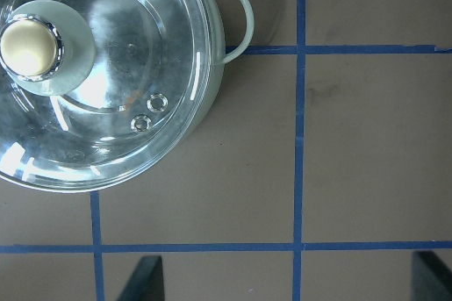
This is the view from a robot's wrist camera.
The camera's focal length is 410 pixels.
**Question:** Based on this wrist cam shot, is the lid at (90, 43) left of where the TCP is now?
**Answer:** yes

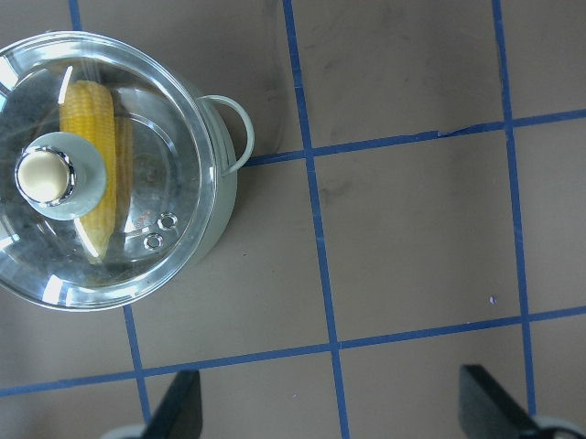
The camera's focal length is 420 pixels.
**Question:** Based on this wrist cam shot, is the corn at (86, 112) left of where the TCP is now?
**Answer:** yes

